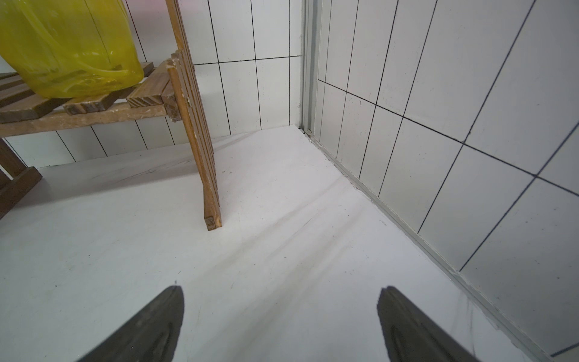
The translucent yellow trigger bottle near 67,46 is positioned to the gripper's left.
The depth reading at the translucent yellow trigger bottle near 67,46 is 14.9 centimeters.
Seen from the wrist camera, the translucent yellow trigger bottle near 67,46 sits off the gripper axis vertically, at 10.5 centimeters up.
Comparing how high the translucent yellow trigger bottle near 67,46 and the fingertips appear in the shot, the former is higher.
